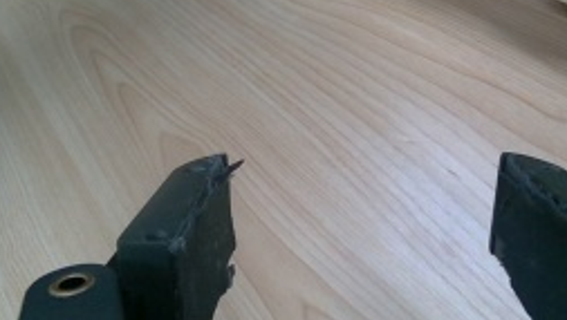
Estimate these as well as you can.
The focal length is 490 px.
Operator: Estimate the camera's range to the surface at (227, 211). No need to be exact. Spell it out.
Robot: Four inches
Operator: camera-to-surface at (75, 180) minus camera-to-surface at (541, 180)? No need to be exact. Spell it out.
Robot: Seven inches
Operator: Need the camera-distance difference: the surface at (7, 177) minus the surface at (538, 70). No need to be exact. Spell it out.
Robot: Three inches
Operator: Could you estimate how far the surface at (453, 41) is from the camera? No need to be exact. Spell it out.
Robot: Nine inches
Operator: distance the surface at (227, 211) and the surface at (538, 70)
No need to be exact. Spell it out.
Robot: Seven inches
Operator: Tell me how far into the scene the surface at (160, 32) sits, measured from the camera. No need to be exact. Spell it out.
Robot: Thirteen inches
